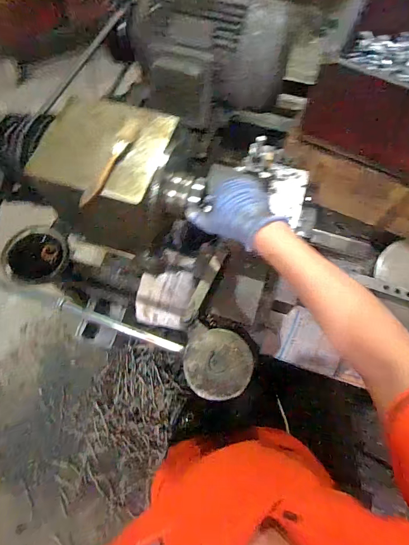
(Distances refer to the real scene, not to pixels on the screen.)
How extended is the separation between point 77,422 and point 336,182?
1.23m

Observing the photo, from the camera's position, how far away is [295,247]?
0.39 metres

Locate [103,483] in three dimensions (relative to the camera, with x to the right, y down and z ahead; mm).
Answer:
(-364, 763, 1187)

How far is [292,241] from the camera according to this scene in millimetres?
394

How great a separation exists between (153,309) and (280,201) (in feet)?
1.13

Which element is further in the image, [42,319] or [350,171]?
[42,319]

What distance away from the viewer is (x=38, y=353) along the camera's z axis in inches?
53.83

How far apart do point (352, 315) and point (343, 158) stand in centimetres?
43.9

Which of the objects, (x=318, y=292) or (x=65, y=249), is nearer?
(x=318, y=292)

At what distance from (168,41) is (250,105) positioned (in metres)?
0.21

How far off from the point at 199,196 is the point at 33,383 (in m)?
1.23

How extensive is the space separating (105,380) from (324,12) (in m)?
1.48

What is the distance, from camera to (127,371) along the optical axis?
128.8 cm

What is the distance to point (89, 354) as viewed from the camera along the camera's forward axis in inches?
52.48

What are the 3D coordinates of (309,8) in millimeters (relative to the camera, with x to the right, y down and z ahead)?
(335, -842, 1046)

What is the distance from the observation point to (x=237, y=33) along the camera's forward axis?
1.980 feet

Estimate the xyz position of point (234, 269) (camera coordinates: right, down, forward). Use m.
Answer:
(0.050, -0.005, 0.536)

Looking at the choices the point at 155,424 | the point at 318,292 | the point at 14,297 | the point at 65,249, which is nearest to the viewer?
the point at 318,292

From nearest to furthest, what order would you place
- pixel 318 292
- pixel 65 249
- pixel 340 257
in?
pixel 318 292 → pixel 340 257 → pixel 65 249

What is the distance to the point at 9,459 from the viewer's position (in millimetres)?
1209

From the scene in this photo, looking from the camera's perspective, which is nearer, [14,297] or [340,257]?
[340,257]

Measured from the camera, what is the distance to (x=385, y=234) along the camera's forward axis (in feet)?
2.38

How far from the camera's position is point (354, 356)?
349 millimetres
